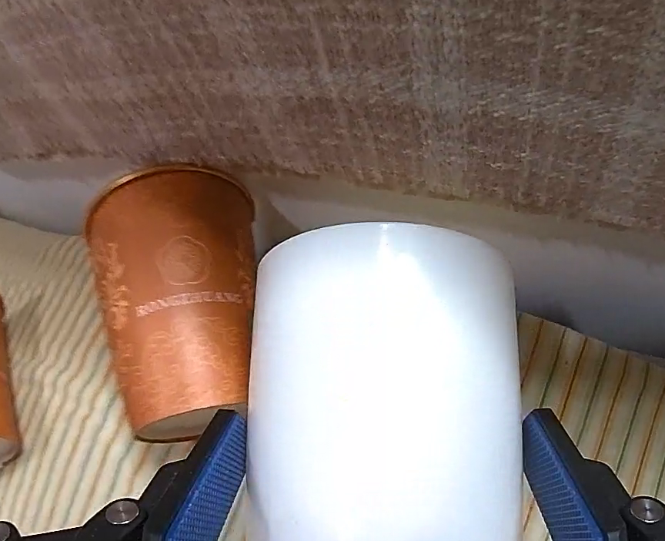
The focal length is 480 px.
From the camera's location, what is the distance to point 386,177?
143 mm

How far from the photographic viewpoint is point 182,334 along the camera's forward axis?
125 mm

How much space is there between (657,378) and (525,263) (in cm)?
6.7

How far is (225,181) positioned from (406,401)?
0.10 metres

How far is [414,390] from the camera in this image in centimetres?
9.3

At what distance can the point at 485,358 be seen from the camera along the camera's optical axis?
10.0cm

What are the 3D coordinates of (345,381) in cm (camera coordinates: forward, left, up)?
(9.5, -0.3, -2.2)

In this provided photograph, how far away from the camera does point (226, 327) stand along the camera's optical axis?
131 mm

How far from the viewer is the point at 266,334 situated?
0.365 ft

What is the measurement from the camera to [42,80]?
14.4cm

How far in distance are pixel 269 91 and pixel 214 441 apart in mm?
91

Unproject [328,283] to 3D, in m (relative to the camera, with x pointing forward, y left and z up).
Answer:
(0.103, 0.001, -0.003)

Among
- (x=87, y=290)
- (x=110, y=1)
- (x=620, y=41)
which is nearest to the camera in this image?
(x=620, y=41)

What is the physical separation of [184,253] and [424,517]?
0.10m

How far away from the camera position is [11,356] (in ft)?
0.66

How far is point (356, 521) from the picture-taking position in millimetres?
84

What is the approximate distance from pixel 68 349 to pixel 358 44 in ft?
0.60

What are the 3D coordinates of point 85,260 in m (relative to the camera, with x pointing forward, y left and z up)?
(0.219, 0.127, 0.006)

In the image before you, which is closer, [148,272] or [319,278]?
[319,278]

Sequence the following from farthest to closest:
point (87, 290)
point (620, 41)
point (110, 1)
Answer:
point (87, 290)
point (110, 1)
point (620, 41)

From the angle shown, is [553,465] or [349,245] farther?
[349,245]

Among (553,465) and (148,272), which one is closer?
(553,465)

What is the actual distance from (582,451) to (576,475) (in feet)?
0.23
